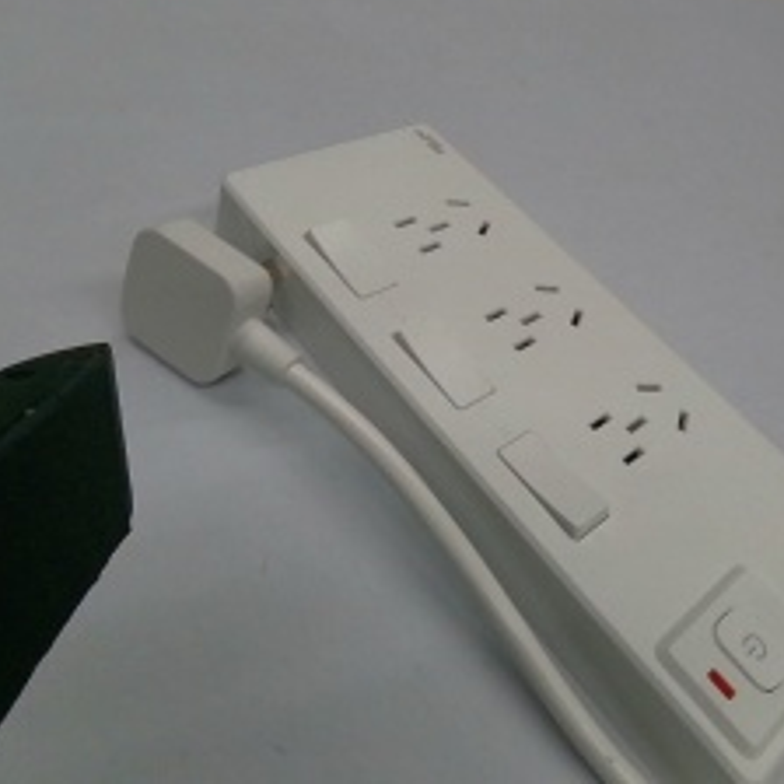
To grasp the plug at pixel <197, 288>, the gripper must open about 3.7 cm.
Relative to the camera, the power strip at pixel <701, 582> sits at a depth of 18.4 cm.
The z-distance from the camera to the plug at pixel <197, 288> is 19.6 cm.
